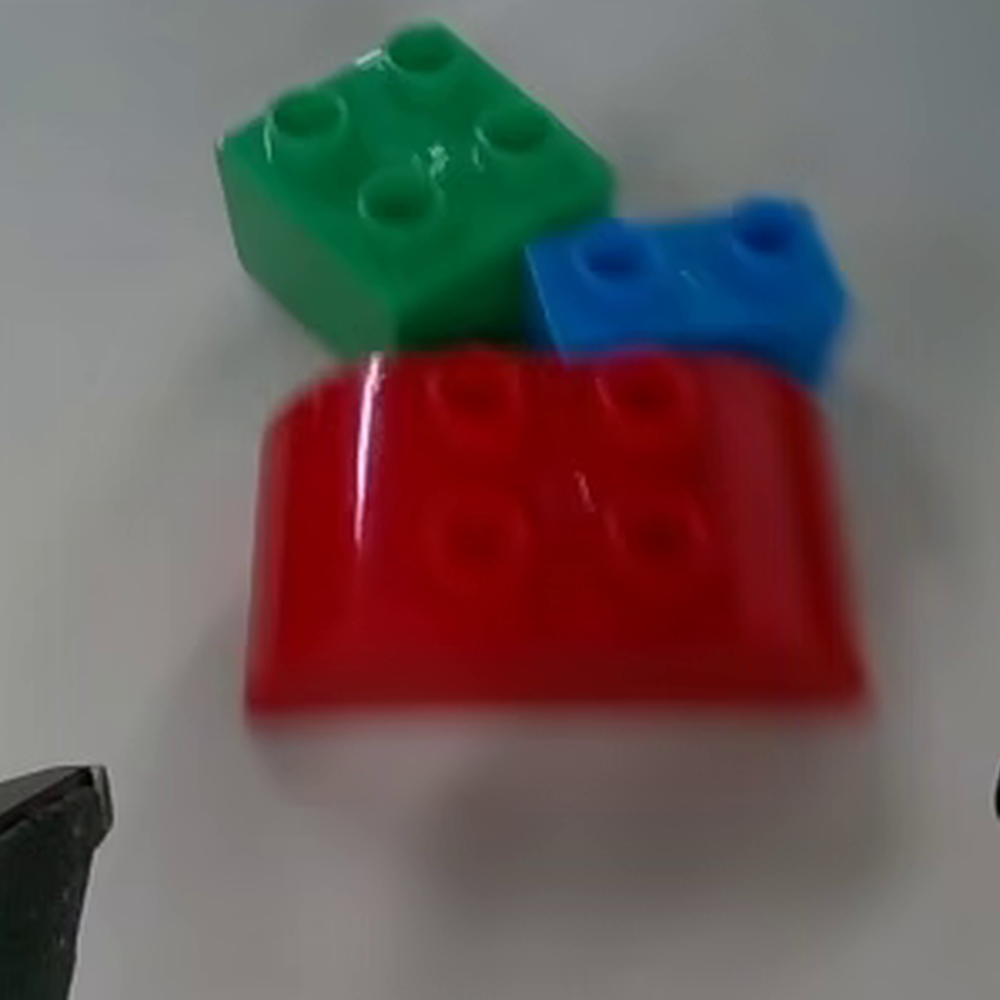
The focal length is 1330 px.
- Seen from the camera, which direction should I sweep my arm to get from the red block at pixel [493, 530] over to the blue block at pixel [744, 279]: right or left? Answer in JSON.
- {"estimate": "right"}
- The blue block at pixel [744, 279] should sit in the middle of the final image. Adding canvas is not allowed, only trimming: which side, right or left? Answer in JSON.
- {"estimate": "left"}
